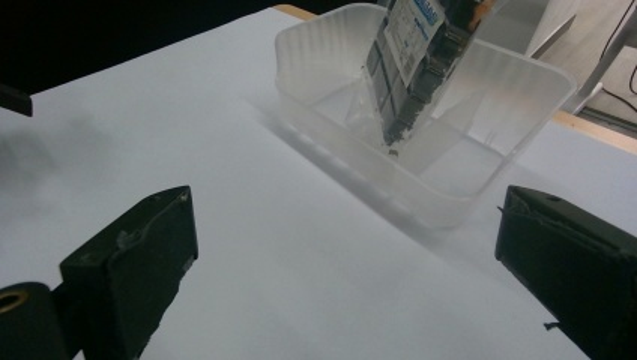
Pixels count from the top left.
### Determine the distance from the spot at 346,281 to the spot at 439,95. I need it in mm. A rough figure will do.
Approximately 153mm.

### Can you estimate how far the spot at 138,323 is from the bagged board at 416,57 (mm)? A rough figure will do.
Around 247mm, point to point.

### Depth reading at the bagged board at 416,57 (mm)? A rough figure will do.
Approximately 249mm.

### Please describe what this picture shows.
The picture shows two dark gripper jaws above a white surface, with a translucent plastic bin beyond them containing a dark item in clear packaging with a label.

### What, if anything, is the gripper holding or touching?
The gripper is open and is not holding anything.

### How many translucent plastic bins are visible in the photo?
One bin

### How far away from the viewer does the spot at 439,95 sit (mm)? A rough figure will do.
Its depth is about 240mm.

